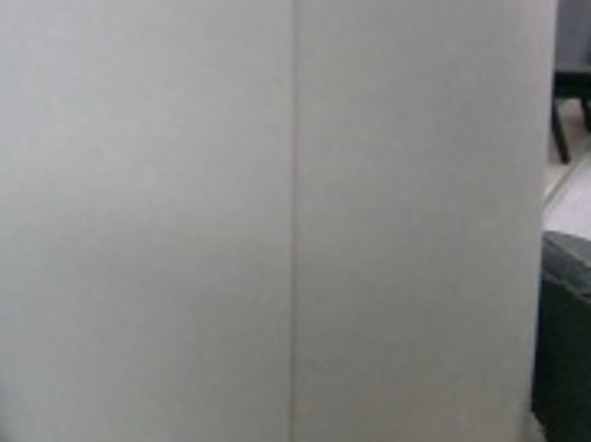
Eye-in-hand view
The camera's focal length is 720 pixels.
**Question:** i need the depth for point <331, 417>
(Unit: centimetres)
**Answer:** 6.3

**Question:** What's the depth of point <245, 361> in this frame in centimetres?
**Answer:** 6.0

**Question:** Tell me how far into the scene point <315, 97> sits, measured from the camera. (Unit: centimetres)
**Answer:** 5.6

